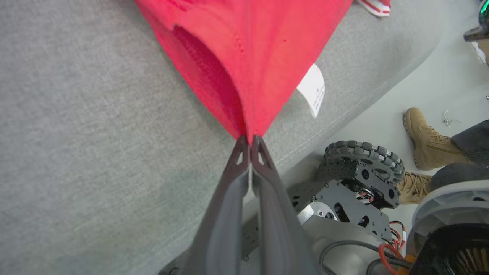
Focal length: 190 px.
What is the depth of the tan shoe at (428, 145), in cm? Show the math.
Actual size ≈ 13.8 cm
Opposite edges: (414, 158), (441, 135)
Size in pixels = √((441 − 414)² + (158 − 135)²) = 35 px
Depth = focal length × actual size ÷ size in pixels = 190 × 13.8 ÷ 35 = 74.9 cm
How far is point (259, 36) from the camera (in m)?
0.143
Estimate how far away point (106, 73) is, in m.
0.108
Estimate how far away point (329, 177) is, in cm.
48.4
